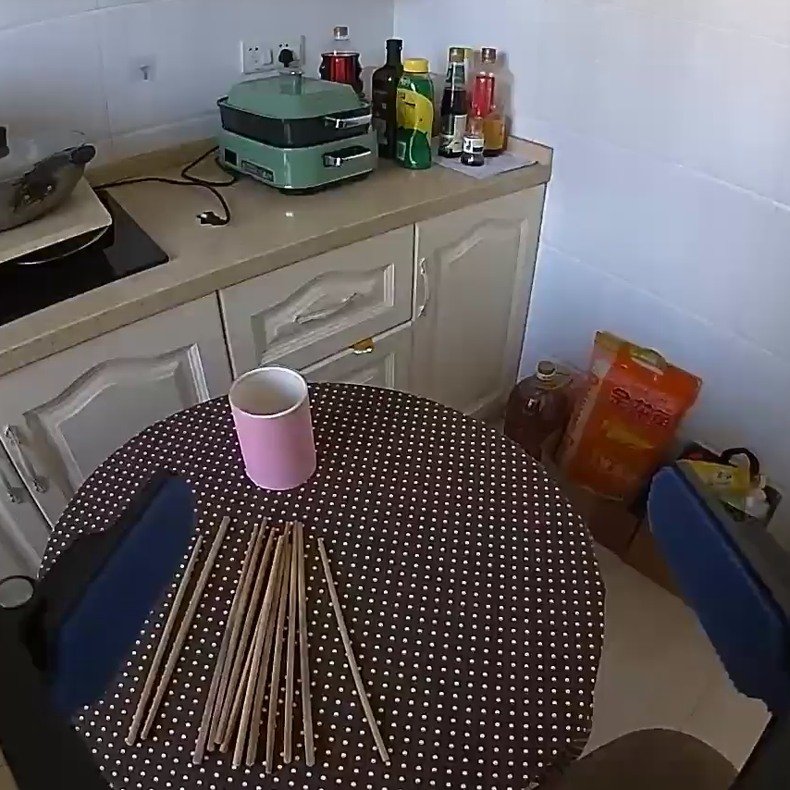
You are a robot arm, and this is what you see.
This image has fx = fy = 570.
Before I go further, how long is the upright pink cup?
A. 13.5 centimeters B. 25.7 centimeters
A
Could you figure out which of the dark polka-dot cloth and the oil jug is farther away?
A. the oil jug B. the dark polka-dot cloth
A
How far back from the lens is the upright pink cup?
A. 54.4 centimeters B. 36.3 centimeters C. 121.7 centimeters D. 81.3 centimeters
A
